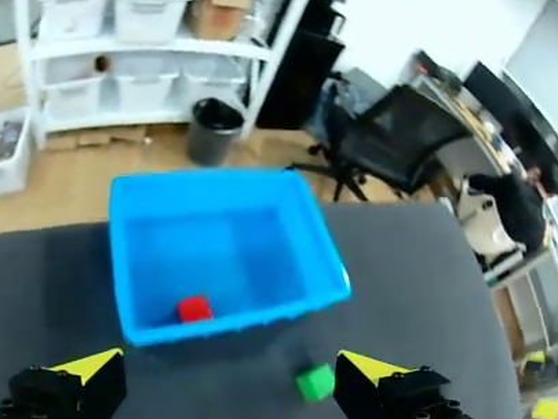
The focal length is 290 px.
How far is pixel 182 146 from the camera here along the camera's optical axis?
144.4 centimetres

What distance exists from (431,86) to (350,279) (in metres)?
2.27

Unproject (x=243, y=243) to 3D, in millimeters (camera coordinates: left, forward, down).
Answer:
(44, 358, 42)

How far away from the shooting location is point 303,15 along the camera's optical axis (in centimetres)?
134.6

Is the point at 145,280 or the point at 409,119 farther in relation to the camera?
the point at 409,119

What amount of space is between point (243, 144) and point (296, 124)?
1.389 ft

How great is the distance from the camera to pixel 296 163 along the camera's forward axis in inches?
61.79

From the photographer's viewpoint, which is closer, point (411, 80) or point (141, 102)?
point (141, 102)

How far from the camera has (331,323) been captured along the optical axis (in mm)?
344

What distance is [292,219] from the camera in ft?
1.23

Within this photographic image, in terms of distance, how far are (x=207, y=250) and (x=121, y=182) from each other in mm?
128

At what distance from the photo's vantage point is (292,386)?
0.28 metres

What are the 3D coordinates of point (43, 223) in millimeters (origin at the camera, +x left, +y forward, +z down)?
(967, 917, 28)

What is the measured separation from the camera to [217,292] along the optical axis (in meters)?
0.31

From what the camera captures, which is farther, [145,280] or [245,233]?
[245,233]

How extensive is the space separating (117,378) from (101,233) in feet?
0.84

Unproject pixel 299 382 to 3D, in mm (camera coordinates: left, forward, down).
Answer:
(-29, 279, 187)

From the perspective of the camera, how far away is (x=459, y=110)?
197.7 centimetres

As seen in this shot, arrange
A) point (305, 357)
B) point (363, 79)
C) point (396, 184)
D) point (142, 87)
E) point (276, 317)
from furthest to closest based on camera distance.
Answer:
point (363, 79) > point (396, 184) > point (142, 87) > point (305, 357) > point (276, 317)

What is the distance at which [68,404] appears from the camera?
0.05 m

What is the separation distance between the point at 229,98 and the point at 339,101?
53.9 cm

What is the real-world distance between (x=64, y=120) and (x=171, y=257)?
4.133ft

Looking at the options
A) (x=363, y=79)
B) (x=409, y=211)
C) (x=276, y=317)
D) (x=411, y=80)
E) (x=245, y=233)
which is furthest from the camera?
(x=411, y=80)
